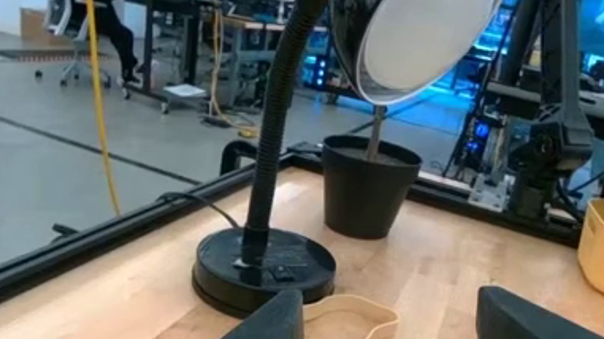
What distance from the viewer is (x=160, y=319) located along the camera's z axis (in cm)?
39.0

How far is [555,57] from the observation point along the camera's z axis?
68.1 centimetres

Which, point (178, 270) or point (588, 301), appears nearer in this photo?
point (178, 270)

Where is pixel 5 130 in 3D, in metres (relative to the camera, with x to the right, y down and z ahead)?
(-1.868, -0.237, 3.409)

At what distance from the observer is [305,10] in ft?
1.278

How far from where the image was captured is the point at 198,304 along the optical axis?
0.416 metres

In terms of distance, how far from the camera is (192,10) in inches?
171.55

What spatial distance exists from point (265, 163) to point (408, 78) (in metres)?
0.165

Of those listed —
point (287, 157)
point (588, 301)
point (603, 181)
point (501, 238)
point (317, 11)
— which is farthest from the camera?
point (287, 157)

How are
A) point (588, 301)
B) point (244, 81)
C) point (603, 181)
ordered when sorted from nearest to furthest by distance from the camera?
point (588, 301)
point (603, 181)
point (244, 81)

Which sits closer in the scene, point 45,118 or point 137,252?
point 137,252

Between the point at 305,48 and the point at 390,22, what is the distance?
126 millimetres

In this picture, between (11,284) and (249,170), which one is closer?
(11,284)

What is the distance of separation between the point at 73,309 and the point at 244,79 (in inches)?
193.35

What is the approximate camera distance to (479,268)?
22.34 inches

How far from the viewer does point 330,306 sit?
1.405 feet

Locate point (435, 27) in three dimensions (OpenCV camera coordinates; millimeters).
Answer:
(80, -85, 311)

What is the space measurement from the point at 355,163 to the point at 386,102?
0.669 feet

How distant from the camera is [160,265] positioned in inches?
18.43

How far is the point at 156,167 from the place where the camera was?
10.456ft

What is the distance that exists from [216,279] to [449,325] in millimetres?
209

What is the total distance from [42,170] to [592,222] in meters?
2.910

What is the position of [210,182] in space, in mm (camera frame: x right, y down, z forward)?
(-111, 18, 637)
